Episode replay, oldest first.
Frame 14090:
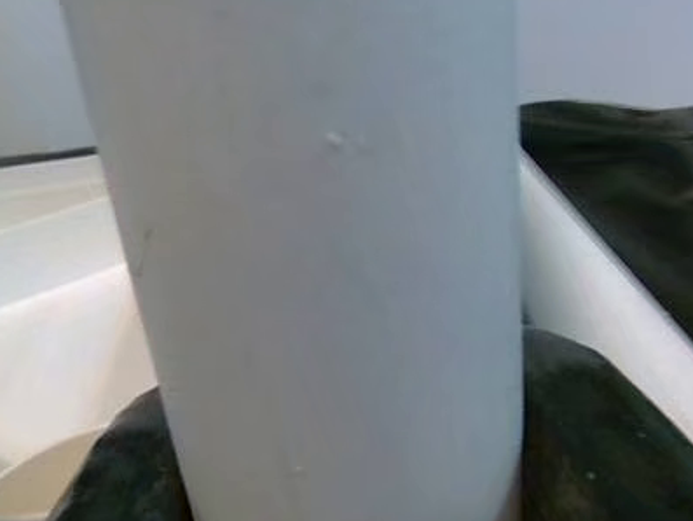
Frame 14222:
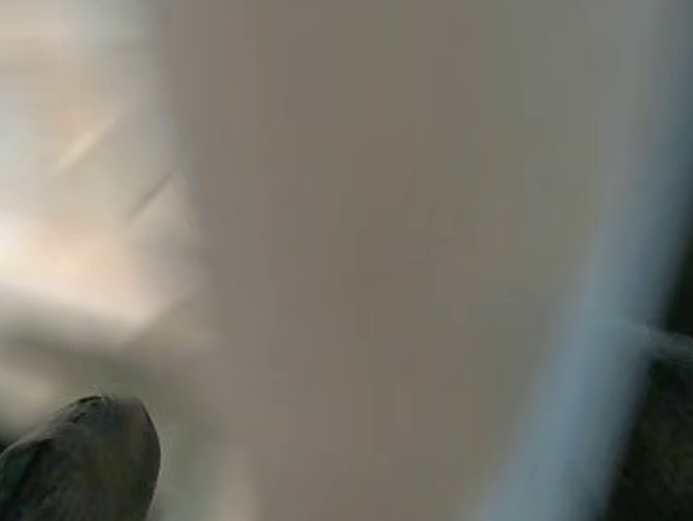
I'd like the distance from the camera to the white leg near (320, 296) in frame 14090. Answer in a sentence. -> From the lens, the white leg near (320, 296) in frame 14090 is about 5.5 cm away.
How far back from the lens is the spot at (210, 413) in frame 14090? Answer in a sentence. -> Relative to the camera, the spot at (210, 413) in frame 14090 sits at a depth of 6.0 cm.
